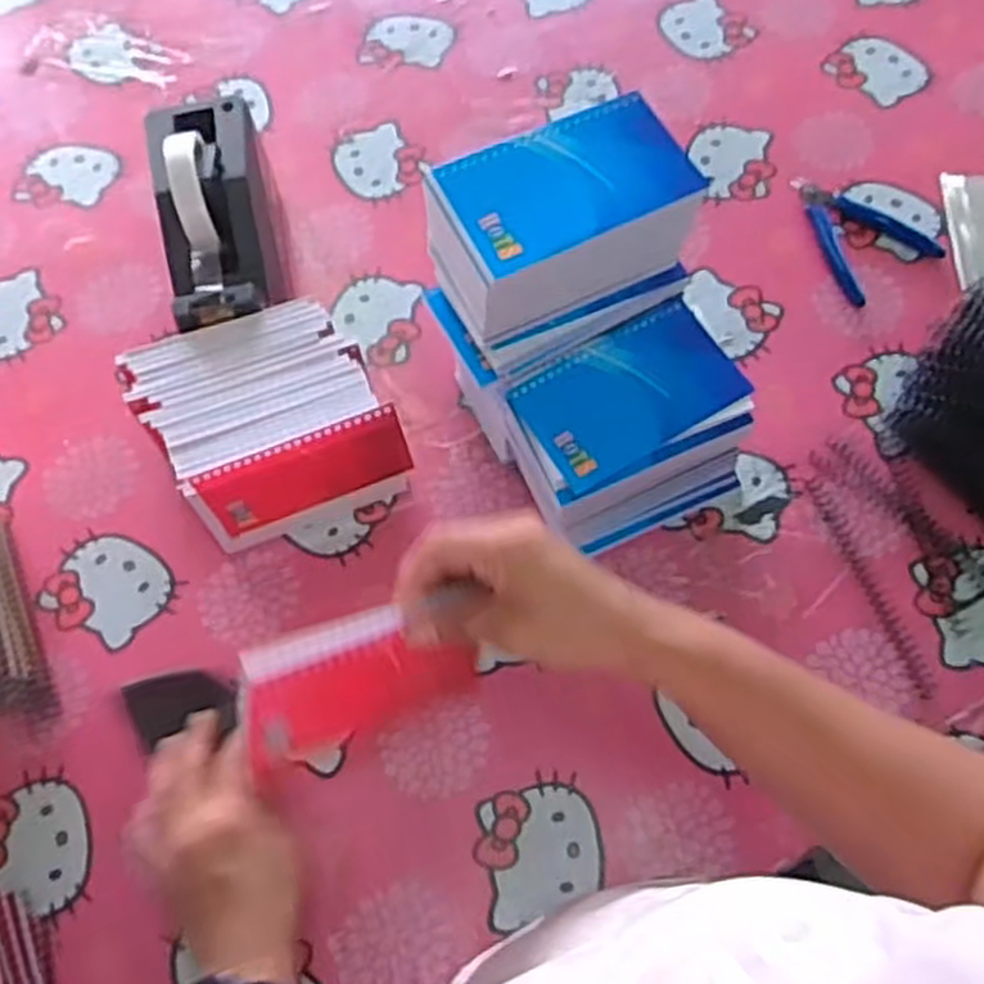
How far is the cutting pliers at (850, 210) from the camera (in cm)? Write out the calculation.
Opposite edges: (793, 184), (866, 302)
Physical span parallel to the image plane ≈ 10.7 cm
Span in pixels = √((866 − 793)² + (302 − 184)²) = 139 px
Focal length ≈ 930 px
Depth = focal length × physical span / span in pixels = 930 × 10.7 / 139 = 71.6 cm
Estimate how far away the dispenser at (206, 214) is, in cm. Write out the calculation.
Opposite edges: (192, 103), (233, 319)
Physical span parallel to the image plane ≈ 16.0 cm
Span in pixels = √((233 − 192)² + (319 − 103)²) = 220 px
Depth = focal length × physical span / span in pixels = 930 × 16.0 / 220 = 67.6 cm
